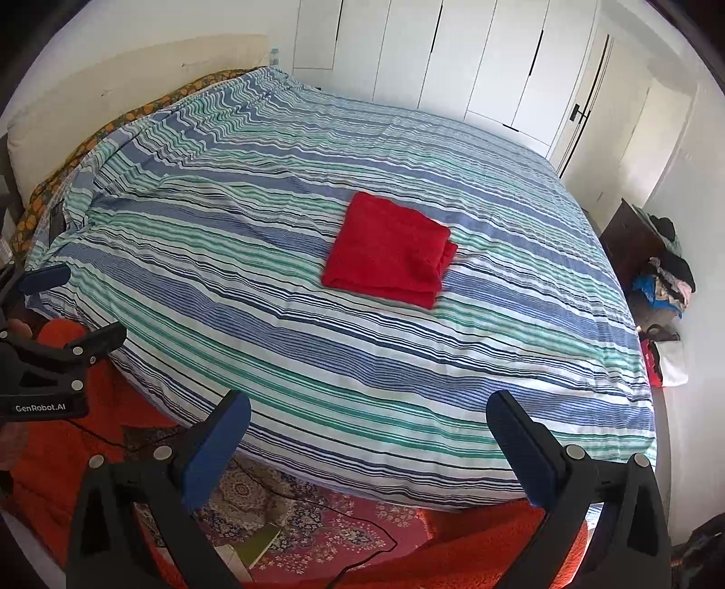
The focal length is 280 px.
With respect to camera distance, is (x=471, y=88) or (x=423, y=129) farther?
(x=471, y=88)

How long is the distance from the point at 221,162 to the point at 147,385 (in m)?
0.65

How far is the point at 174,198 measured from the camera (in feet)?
1.76

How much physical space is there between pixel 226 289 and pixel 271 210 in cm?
22.5

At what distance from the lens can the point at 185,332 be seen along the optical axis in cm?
33.4

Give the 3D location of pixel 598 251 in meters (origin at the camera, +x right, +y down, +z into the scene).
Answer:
(0.758, -0.193, 0.659)

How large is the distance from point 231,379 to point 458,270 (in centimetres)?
40.1

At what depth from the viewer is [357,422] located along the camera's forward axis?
11.57 inches

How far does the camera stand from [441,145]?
3.021 ft

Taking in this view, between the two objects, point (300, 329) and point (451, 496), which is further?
point (300, 329)

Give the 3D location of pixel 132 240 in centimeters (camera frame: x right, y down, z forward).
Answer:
(-51.2, -15.4, 43.9)

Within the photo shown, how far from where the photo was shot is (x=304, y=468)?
274mm

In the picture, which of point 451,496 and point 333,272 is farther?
point 333,272

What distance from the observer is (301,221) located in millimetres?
515

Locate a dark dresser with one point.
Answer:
(630, 245)

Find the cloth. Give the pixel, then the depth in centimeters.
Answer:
(390,252), 43.9 centimeters

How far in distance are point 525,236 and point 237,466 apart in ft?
3.16

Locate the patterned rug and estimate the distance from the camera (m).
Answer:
(317, 521), 0.570 m

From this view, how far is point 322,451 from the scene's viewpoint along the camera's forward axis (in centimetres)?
27.5

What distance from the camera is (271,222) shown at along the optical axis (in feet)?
1.66
